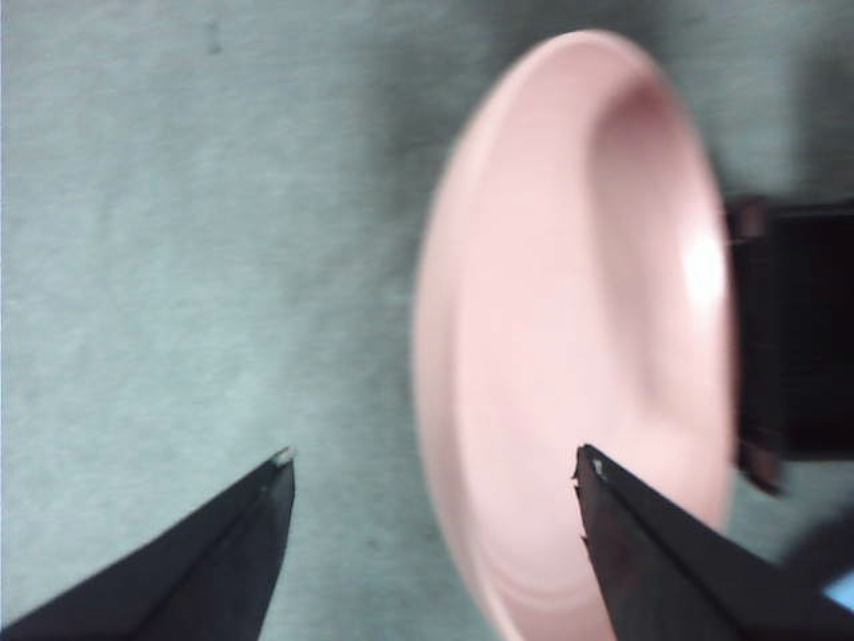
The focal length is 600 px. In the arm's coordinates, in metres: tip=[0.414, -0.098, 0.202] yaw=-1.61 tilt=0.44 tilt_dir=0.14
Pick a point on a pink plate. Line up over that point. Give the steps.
Pink plate: at (574, 335)
Spot straight below the gripper: (448, 453)
Offset right in the image: about 0.044 m
Offset up in the image: about 0.032 m
Image right, in the arm's axes = (cos(yaw), sin(yaw)) = (cos(-1.61), sin(-1.61)) = (-0.039, -0.999)
Image up, in the arm's axes = (-sin(yaw), cos(yaw)) = (0.999, -0.039)
Move = offset right * image right + offset up * image up = 0.044 * (-0.039, -0.999) + 0.032 * (0.999, -0.039) = (0.030, -0.045) m
New position = tip + move = (0.414, -0.098) + (0.030, -0.045) = (0.444, -0.143) m
Length of the move = sqrt(0.030^2 + (-0.045)^2) = 0.054 m
Lined up to begin with (within 0.02 m)? 0.054 >= 0.02, so no
